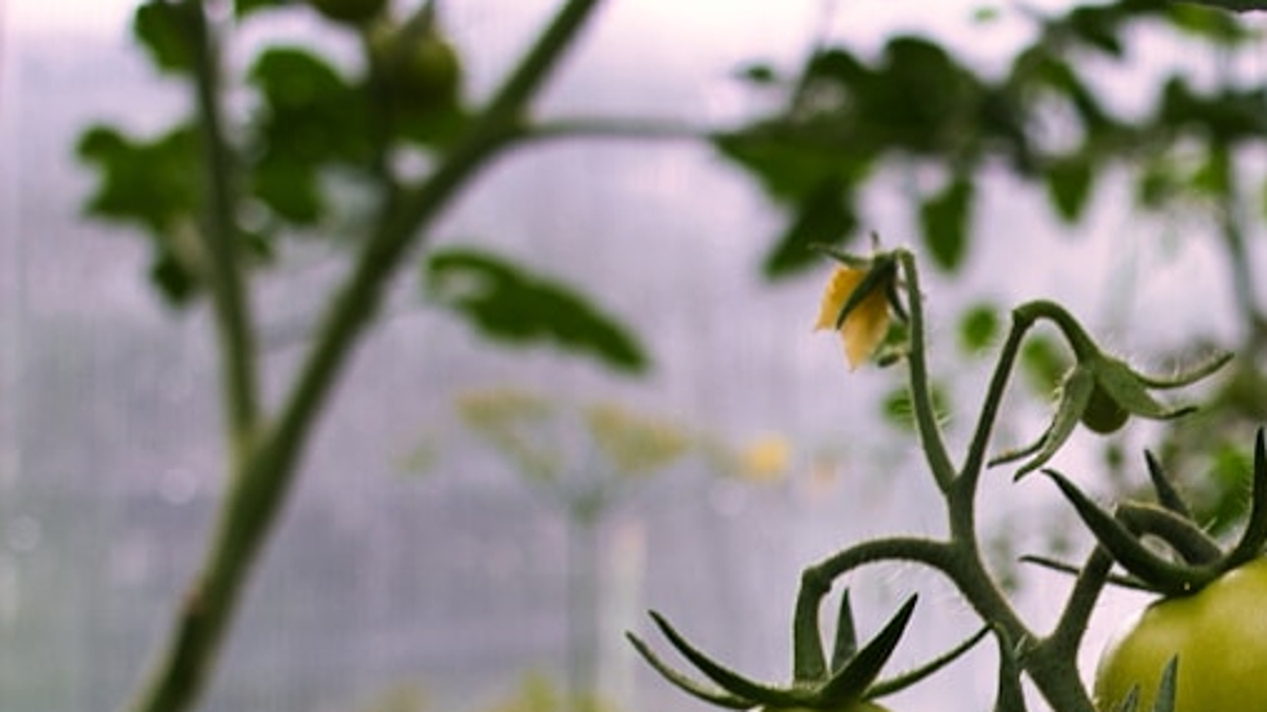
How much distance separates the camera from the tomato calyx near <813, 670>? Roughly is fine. 45 cm.
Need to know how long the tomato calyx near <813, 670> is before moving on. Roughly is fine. 5 cm.
